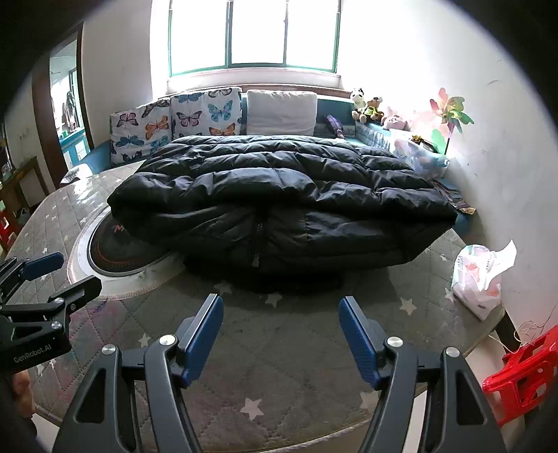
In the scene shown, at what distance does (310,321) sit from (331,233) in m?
0.09

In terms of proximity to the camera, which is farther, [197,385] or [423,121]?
[423,121]

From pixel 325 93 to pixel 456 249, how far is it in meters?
2.40

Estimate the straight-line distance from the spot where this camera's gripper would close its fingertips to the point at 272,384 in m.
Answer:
0.09

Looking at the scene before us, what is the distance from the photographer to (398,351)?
2.44 inches

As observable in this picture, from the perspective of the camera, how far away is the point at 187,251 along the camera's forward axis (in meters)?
0.21

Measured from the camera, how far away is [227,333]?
184 millimetres

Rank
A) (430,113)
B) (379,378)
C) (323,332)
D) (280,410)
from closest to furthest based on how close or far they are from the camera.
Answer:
(379,378) < (280,410) < (323,332) < (430,113)

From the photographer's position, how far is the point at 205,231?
0.21 meters

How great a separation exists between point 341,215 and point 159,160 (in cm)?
27.4

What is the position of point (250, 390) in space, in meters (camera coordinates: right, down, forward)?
(-0.025, 0.129, 0.144)

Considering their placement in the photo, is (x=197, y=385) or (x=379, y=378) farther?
(x=197, y=385)

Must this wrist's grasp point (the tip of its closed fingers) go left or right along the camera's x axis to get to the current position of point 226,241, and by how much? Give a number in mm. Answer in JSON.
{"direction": "left", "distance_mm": 52}

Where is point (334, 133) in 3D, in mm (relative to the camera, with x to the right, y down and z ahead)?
(535, -1010, 1823)

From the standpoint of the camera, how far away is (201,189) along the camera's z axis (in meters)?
0.23

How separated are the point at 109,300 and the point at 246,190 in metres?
0.22

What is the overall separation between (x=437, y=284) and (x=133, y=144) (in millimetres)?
2256

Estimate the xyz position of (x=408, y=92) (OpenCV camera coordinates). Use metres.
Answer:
(1.108, -1.253, 1.245)

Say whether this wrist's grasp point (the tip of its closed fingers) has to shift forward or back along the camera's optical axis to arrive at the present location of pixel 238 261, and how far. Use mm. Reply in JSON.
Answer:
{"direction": "forward", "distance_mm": 72}

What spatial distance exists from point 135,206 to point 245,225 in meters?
0.15

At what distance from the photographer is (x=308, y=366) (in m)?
0.16

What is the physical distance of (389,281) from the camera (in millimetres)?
238

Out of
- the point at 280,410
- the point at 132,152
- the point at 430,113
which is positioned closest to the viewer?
the point at 280,410

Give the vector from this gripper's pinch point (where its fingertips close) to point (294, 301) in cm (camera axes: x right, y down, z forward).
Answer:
(1.5, 3.1, 8.7)

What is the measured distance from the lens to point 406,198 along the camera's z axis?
21.1 centimetres

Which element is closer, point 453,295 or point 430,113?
point 453,295

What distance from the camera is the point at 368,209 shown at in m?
0.22
